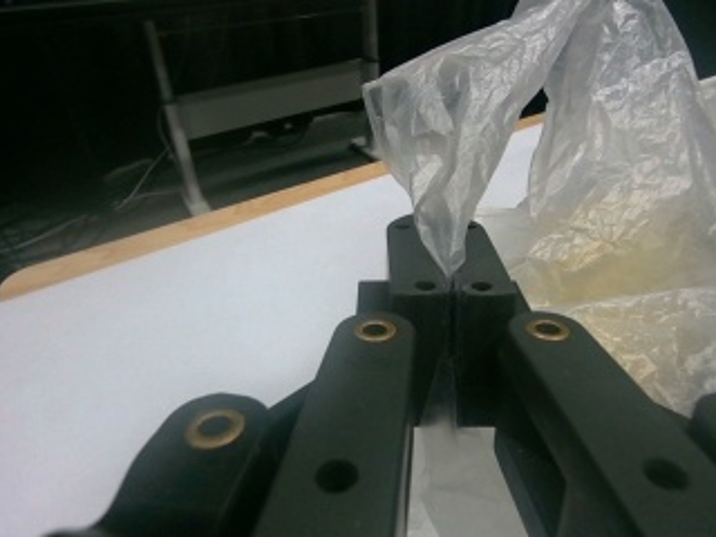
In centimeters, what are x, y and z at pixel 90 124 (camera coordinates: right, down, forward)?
(-85.7, -46.6, 162.3)

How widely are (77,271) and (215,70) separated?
1.56m

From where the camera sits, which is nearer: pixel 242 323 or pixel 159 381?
pixel 159 381

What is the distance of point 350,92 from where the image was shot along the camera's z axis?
1.94 m

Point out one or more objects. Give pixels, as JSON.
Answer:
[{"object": "bag", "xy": [596, 168]}]

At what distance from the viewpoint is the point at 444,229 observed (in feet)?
0.33

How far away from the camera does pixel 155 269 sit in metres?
0.38

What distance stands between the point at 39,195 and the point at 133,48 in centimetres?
58.0

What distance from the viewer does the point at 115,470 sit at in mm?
244

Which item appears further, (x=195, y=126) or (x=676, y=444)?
(x=195, y=126)

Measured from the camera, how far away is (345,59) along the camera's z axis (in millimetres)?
1937

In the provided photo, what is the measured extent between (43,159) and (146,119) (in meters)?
0.33

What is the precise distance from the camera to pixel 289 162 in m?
1.98

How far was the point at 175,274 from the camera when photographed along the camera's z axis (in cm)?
37.4

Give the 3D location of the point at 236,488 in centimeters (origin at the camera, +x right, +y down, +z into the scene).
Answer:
(-1.3, 2.3, 5.2)

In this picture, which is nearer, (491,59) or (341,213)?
(491,59)

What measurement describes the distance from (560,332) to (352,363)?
33 mm

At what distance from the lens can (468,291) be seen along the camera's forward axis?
0.269 feet
